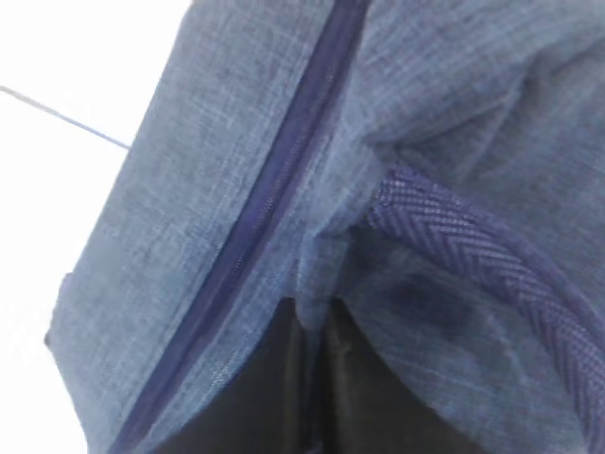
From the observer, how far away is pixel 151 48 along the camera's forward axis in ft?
1.100

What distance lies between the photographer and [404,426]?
0.220ft

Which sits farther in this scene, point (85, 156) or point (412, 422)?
point (85, 156)

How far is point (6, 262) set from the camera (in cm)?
30.9

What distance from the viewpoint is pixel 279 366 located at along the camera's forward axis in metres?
0.085

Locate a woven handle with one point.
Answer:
[473, 260]

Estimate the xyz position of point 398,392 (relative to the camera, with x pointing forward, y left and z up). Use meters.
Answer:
(0.077, -0.016, -0.030)

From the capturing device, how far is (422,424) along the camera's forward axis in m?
0.068

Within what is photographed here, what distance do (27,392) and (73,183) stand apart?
0.164 m

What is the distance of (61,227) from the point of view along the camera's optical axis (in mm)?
322

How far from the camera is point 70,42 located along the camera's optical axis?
11.93 inches

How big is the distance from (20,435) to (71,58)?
0.282 m

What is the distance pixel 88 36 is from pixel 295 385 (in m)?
0.303

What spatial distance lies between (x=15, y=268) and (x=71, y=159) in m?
0.082

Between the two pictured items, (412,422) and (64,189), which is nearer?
(412,422)

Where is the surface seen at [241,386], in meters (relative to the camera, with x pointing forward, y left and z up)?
(0.079, 0.010, -0.030)

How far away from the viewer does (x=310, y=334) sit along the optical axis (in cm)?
10.2
